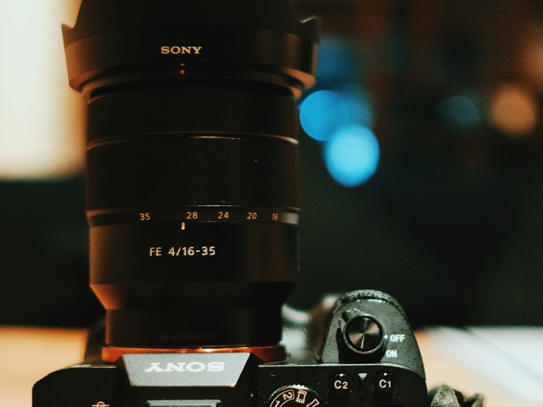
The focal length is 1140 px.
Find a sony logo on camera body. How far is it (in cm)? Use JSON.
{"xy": [184, 367], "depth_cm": 36.1}
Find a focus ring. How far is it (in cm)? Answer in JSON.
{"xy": [193, 172], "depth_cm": 37.8}
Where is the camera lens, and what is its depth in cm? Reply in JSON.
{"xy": [191, 154], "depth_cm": 37.8}
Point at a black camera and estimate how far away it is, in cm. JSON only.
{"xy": [218, 279], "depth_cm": 37.6}
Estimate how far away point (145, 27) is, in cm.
37.6
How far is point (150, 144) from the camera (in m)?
0.38
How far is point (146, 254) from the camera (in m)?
0.38
